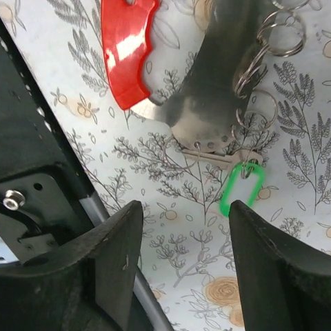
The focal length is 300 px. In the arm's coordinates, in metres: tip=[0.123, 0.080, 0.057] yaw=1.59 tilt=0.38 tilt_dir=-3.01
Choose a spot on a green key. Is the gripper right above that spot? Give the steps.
Green key: pixel (242, 186)
Where the gripper would land: (190, 156)
Offset right in the picture ≈ 0.036 m
Offset up in the picture ≈ -0.022 m
Picture right, in the arm's axes = (cos(yaw), sin(yaw)) = (cos(1.59), sin(1.59)) = (-0.019, 1.000)
Picture up, in the arm's axes = (-sin(yaw), cos(yaw)) = (-1.000, -0.019)
Move = offset right · picture right + offset up · picture up = 0.036 · (-0.019, 1.000) + (-0.022) · (-1.000, -0.019) = (0.021, 0.036) m
Goal = tip + move = (0.123, 0.080) + (0.021, 0.036) = (0.144, 0.116) m
Distance to move = √(0.021² + 0.036²) = 0.042 m
Lined up (within 0.02 m)? 0.042 ≥ 0.02, so no
